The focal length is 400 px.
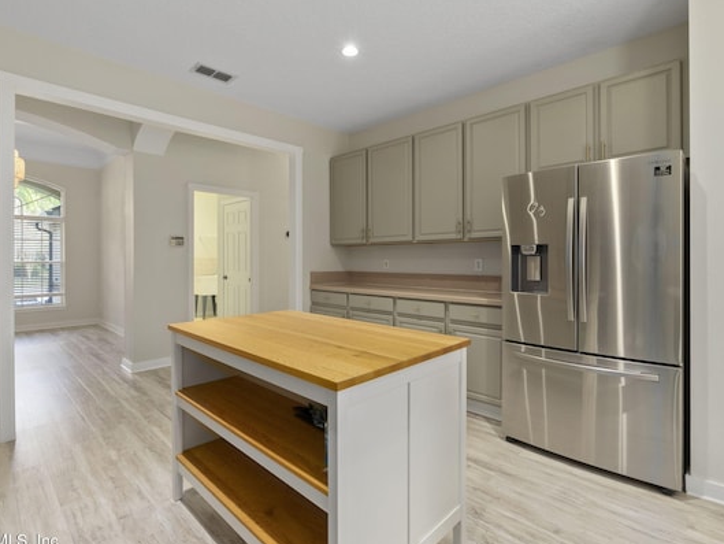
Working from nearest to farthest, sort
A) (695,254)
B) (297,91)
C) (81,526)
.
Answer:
(81,526) < (695,254) < (297,91)

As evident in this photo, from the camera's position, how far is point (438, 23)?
2.57 meters

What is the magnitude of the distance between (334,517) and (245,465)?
87 cm

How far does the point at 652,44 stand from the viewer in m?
2.75

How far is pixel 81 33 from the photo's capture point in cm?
258

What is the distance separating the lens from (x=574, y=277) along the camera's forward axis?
237 centimetres

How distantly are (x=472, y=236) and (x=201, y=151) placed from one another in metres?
3.40

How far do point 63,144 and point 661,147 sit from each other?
287 inches

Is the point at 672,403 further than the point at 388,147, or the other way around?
the point at 388,147

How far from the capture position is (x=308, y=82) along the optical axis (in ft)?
11.1

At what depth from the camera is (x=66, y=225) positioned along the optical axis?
22.0 ft

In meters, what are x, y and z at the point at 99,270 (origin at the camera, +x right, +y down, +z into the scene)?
(-4.81, -0.03, 7.07)

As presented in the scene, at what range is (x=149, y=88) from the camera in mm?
3138

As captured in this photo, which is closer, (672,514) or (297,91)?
(672,514)

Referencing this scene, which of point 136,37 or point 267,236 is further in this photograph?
point 267,236

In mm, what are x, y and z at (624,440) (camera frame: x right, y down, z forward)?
(1423, 915, 2226)

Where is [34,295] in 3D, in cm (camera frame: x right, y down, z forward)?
(-554, 39, 650)

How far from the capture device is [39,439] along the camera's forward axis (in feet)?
8.36

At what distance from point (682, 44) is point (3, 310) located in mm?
4654

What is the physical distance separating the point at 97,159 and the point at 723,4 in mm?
7861

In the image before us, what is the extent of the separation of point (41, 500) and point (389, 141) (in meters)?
3.72

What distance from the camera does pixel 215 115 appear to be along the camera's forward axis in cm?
356

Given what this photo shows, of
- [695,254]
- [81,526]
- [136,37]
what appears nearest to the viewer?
[81,526]
